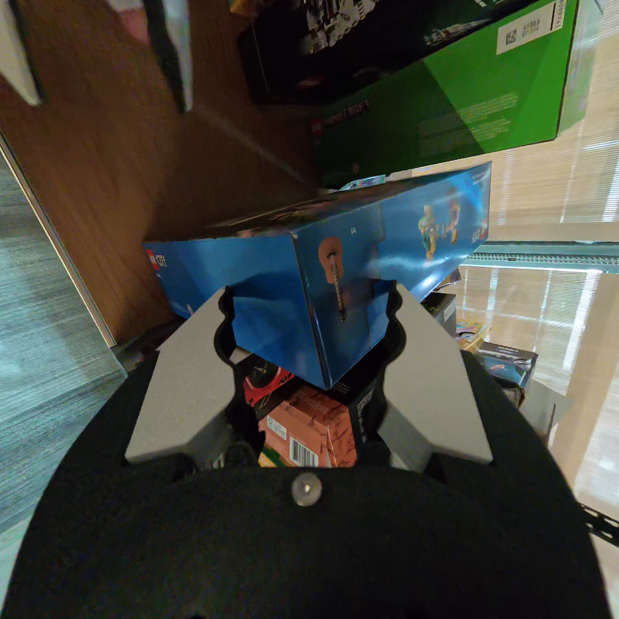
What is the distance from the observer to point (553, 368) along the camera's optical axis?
565 mm

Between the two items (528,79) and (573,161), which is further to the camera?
(573,161)

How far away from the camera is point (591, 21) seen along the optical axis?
0.688ft

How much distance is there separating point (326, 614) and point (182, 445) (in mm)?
41

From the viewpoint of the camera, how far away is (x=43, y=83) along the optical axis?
18.8 cm

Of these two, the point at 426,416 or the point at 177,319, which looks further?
the point at 177,319

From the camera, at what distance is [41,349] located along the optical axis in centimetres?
106.1

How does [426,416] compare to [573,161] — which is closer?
[426,416]

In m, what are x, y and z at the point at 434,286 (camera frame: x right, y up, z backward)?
(0.091, 0.017, -0.190)

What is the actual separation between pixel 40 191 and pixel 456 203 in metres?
0.316

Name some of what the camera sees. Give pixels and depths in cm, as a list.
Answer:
- shelf (134, 151): 23.1 cm

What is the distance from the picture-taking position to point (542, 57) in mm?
192

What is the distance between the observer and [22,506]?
1.105 m

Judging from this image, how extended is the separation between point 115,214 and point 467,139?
32.9 cm

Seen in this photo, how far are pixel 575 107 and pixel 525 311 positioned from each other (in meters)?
0.434

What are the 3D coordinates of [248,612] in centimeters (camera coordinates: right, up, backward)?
(-0.9, -4.3, -3.6)

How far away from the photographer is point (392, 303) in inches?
4.93

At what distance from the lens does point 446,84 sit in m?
0.234
